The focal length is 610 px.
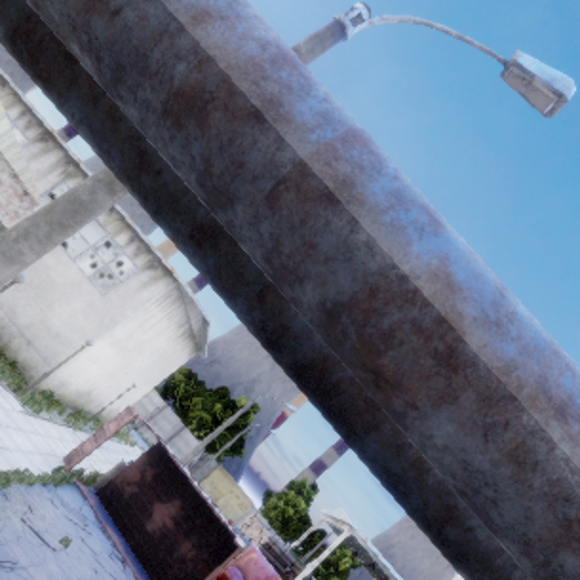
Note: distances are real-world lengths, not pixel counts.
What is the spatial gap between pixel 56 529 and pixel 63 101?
1492cm

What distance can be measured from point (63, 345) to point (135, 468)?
7704mm

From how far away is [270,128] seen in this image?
1.91 metres

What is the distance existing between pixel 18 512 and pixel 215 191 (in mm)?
14652

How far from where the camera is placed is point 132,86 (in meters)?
2.09

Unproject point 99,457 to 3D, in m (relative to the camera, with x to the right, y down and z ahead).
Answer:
(-9.12, 8.21, 29.36)

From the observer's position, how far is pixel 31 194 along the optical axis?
18055 mm

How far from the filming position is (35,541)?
1367 cm

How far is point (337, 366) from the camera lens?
2.78 metres

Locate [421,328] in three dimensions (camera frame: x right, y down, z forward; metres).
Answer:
(0.39, 0.12, 1.78)

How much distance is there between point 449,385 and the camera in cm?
176

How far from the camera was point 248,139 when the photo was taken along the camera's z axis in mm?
1923

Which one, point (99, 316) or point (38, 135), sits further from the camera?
point (38, 135)

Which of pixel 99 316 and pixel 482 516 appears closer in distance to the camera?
pixel 482 516

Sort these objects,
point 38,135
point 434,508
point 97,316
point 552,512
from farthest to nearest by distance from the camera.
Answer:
point 38,135, point 97,316, point 434,508, point 552,512

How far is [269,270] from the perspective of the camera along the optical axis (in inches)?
80.7

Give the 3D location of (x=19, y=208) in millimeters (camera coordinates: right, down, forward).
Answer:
(-7634, -2227, 18166)

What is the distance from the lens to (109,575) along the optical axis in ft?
53.8

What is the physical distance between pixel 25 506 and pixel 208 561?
6.76 metres

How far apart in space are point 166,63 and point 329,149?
0.58m

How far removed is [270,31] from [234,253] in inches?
42.2

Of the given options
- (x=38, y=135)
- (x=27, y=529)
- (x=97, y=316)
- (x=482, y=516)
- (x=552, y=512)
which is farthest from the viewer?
(x=38, y=135)

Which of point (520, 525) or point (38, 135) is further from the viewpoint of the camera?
point (38, 135)
